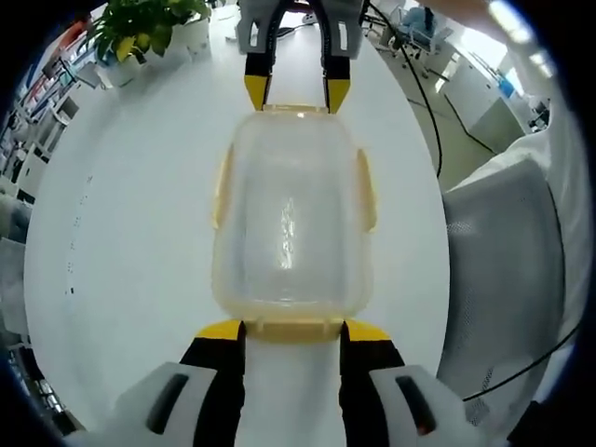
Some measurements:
the surface at (330, 291)-the surface at (218, 372) closer to camera	the surface at (218, 372)
distance between the surface at (218, 372) and the surface at (409, 294)	20.6 cm
farther of the surface at (313, 324) and the surface at (409, 294)	the surface at (409, 294)
estimated depth of the surface at (240, 192)	19.5 cm
distance camera to the surface at (448, 168)	126.0 cm
d(the surface at (448, 168), the surface at (313, 324))	183.3 cm
